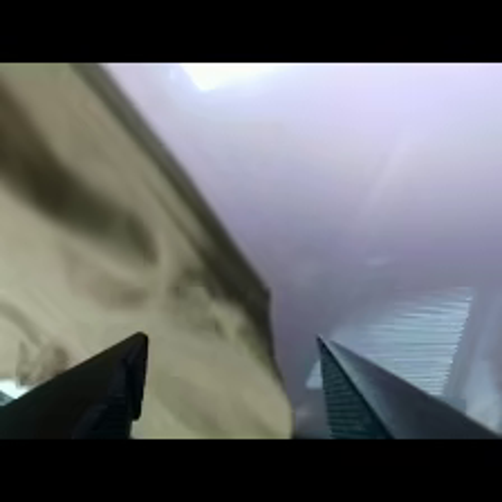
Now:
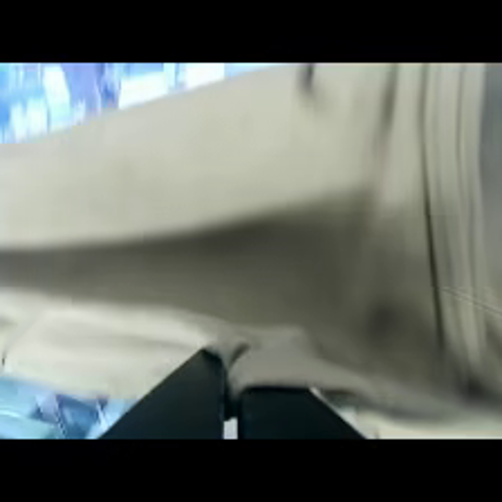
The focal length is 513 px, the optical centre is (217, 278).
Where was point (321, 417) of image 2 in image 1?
on the gripper
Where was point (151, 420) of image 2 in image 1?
on the gripper
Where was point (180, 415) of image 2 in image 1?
on the gripper
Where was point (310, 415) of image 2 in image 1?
on the gripper
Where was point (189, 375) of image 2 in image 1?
on the gripper
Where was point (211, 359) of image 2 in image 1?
on the gripper
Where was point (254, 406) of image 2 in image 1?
on the gripper
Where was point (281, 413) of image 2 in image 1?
on the gripper
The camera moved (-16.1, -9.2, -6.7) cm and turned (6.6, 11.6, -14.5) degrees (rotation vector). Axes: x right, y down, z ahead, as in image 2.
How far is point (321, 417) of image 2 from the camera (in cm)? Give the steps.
Match in image 1: it moves with the camera, so can't triangulate
Estimated depth ≈ 10.6 cm
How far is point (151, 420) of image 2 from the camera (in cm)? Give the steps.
Match in image 1: it moves with the camera, so can't triangulate
Estimated depth ≈ 10.3 cm
